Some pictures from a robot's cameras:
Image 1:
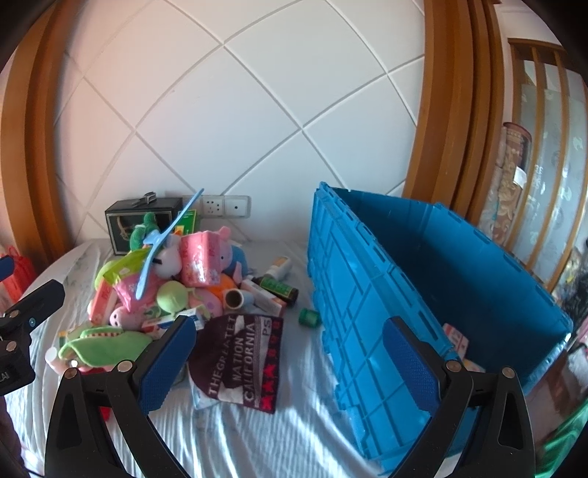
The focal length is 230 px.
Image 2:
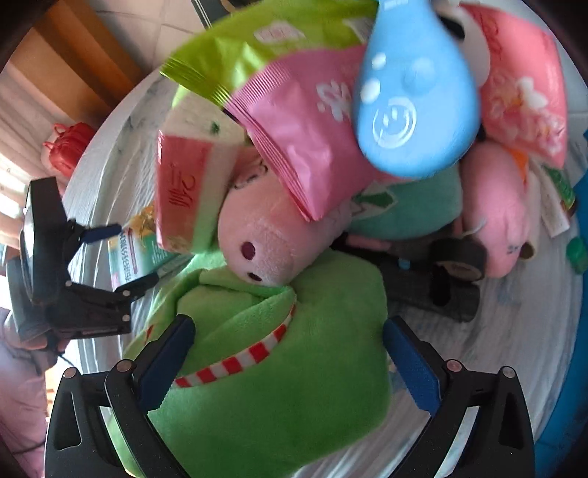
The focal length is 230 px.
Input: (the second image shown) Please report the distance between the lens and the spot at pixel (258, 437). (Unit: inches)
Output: Roughly 2.7 inches from the viewpoint.
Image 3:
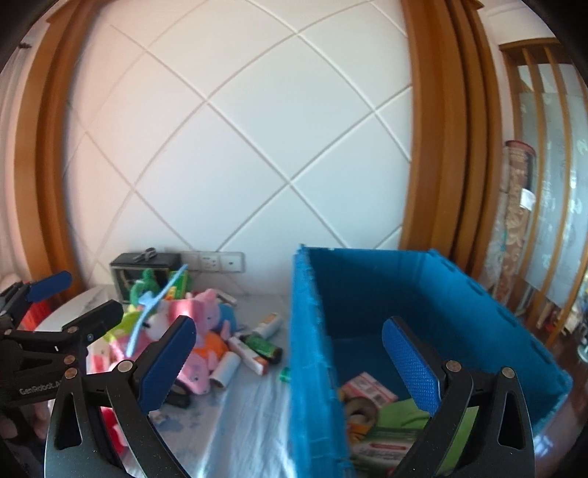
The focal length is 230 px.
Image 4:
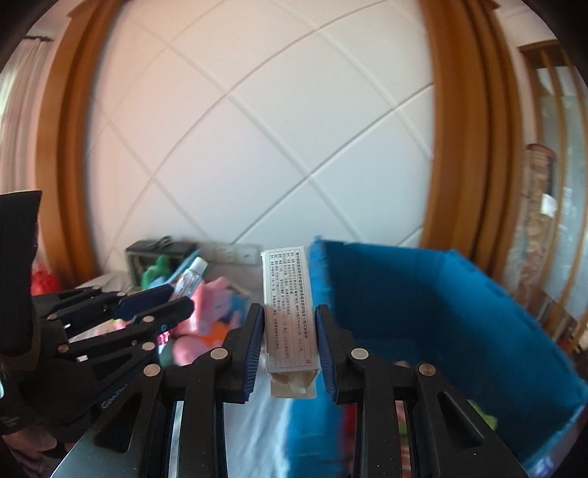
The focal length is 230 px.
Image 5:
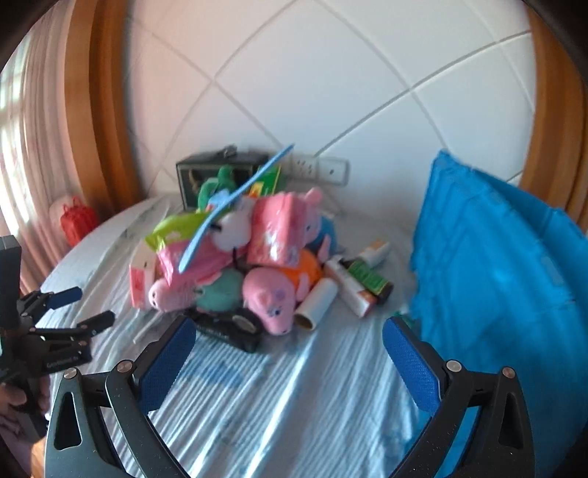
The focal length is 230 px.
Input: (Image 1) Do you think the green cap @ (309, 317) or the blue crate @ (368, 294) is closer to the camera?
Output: The blue crate, I think.
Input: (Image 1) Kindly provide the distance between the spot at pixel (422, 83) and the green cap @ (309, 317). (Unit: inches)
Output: I'd say 37.7 inches.
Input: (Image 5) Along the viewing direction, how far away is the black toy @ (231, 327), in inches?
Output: The camera is 13.7 inches from the black toy @ (231, 327).
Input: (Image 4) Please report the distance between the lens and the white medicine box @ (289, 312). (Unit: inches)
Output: About 4.1 inches.
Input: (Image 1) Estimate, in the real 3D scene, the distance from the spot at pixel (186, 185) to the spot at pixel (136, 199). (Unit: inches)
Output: roughly 7.3 inches
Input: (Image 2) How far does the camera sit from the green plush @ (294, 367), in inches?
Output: The depth is 3.4 inches.
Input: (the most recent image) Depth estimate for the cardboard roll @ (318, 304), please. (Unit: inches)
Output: Looks like 15.0 inches.
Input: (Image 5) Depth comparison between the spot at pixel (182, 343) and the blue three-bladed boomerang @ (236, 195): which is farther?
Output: The blue three-bladed boomerang @ (236, 195) sits farther back.
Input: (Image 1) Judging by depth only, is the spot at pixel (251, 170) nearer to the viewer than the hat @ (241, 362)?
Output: no
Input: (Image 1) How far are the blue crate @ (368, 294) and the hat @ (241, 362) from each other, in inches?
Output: Approximately 11.3 inches.
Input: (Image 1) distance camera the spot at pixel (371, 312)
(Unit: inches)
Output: 9.1 inches.
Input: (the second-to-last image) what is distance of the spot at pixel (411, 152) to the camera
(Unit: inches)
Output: Approximately 26.3 inches.
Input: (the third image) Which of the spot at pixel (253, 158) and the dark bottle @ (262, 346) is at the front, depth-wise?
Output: The dark bottle @ (262, 346), by the look of it.
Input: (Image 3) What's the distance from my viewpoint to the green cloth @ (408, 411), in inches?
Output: I'd estimate 11.3 inches.
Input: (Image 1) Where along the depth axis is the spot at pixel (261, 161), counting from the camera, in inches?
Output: Roughly 28.0 inches from the viewpoint.
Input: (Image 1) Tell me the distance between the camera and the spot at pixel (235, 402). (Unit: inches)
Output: 12.4 inches, roughly.
